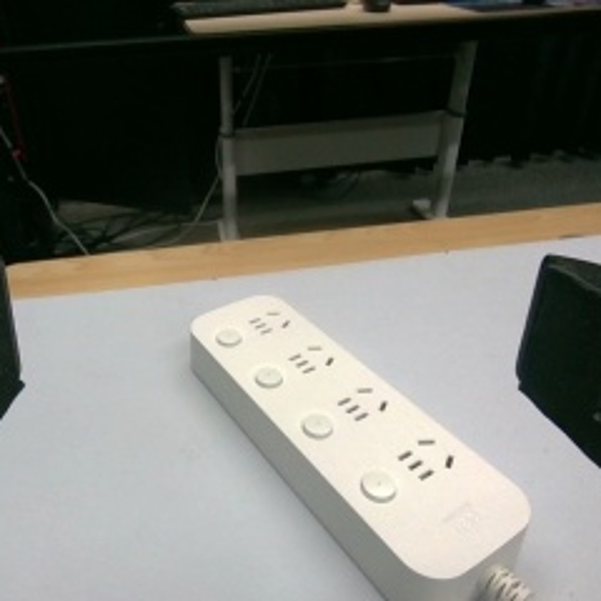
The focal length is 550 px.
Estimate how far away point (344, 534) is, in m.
0.242
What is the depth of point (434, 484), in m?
0.240
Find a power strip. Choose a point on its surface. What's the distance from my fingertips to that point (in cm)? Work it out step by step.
Where the fingertips would meet: pixel (276, 310), depth ≈ 11.2 cm
Power strip: pixel (424, 514), depth ≈ 22.7 cm
Ahead = object depth − fingertip depth = 22.7 − 11.2 = 11.5 cm
Right of the fingertips ≈ 7.3 cm
Down from the fingertips ≈ 8.8 cm
Distance = √(ahead² + right² + down²) = √(11.5² + 7.3² + 8.8²) = 16.2 cm
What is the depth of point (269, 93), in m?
2.235
